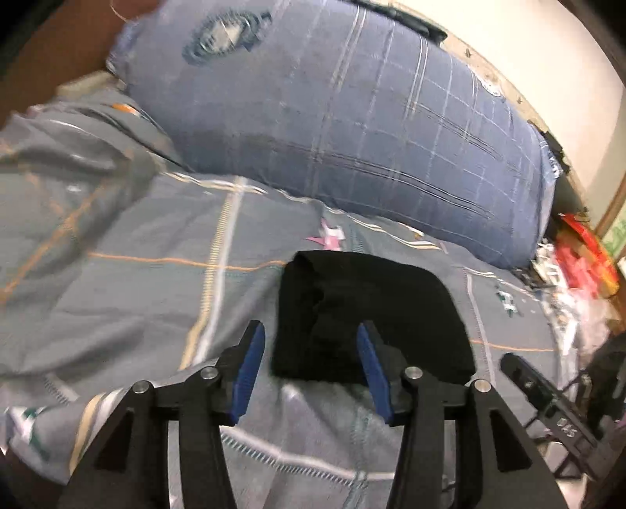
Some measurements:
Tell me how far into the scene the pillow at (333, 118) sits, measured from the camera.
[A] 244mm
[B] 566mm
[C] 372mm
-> [C] 372mm
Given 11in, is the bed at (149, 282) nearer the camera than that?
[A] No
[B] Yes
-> [B] Yes
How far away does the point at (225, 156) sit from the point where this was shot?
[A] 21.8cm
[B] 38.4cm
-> [B] 38.4cm
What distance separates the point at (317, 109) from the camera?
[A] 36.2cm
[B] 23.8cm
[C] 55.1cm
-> [A] 36.2cm
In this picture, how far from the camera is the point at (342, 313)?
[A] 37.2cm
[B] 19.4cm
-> [B] 19.4cm
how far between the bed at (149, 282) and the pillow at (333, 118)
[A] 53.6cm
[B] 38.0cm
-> [B] 38.0cm
